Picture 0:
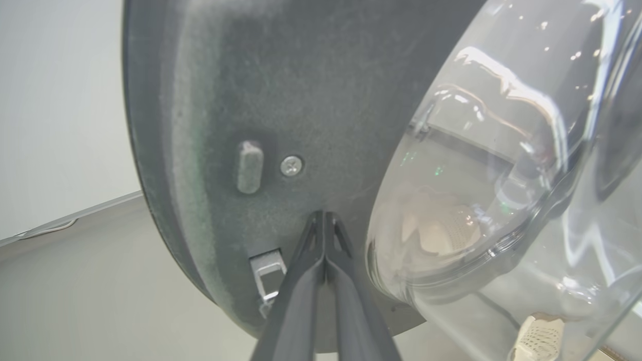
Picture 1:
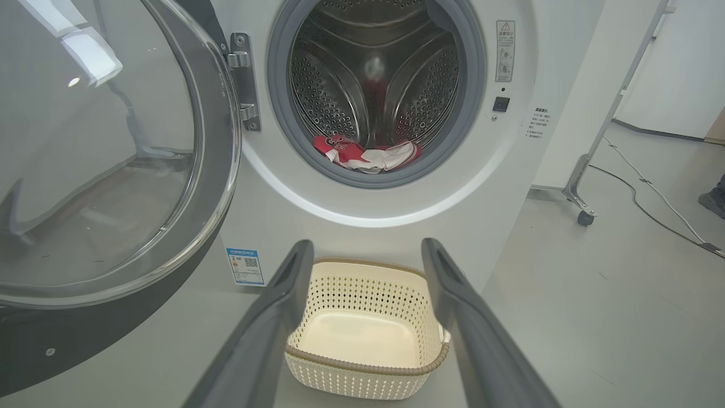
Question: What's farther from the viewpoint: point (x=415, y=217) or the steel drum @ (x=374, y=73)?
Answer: It's the steel drum @ (x=374, y=73).

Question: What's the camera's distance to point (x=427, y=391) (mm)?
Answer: Roughly 502 millimeters.

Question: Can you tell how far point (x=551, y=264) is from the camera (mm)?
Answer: The camera is 941 millimeters from point (x=551, y=264).

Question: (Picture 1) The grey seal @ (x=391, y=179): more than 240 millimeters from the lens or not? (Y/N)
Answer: Y

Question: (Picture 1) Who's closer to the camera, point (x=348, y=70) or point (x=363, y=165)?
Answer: Point (x=363, y=165) is nearer.

